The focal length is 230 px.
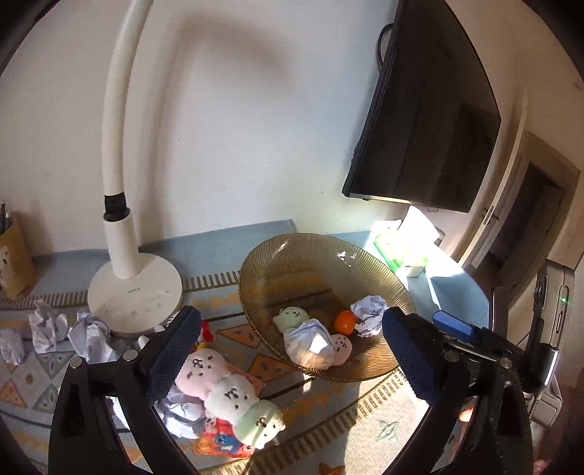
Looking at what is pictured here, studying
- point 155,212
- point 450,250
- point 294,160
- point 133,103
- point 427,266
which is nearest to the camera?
point 133,103

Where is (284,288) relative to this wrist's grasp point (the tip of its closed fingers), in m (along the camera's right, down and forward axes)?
(-0.008, 0.041, 0.246)

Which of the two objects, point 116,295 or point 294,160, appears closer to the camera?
point 116,295

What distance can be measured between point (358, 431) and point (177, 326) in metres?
0.265

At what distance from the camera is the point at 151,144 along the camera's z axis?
262mm

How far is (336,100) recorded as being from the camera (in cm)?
35.8

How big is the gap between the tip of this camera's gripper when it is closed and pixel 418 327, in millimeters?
75

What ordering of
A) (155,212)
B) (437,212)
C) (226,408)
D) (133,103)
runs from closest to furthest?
(226,408) → (133,103) → (155,212) → (437,212)

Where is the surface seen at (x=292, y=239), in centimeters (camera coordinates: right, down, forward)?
(0.6, -0.7, 38.5)

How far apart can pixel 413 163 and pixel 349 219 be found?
23.8cm

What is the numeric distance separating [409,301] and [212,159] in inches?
15.47

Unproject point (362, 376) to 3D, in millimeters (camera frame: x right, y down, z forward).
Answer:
(85, 154, 219)

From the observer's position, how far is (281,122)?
13.56 inches

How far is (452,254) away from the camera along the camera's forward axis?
5.383 feet

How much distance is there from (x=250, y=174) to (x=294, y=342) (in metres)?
0.283

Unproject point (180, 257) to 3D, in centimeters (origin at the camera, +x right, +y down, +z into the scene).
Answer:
(-19.3, 2.5, 36.5)

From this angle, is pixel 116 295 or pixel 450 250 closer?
pixel 116 295

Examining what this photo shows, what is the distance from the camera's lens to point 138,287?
27.3cm

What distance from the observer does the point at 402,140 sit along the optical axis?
355 mm

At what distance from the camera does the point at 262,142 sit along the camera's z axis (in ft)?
1.157

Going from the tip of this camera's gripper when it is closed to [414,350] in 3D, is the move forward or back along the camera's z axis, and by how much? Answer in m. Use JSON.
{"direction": "back", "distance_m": 0.060}

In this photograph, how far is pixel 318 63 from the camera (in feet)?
0.969

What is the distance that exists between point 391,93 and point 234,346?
451mm

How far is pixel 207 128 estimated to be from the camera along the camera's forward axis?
0.293m

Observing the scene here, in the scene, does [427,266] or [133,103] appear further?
[427,266]

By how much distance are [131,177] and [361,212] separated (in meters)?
0.557

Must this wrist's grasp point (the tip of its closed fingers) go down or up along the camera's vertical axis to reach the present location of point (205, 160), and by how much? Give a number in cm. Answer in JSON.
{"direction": "up", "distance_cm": 16.8}
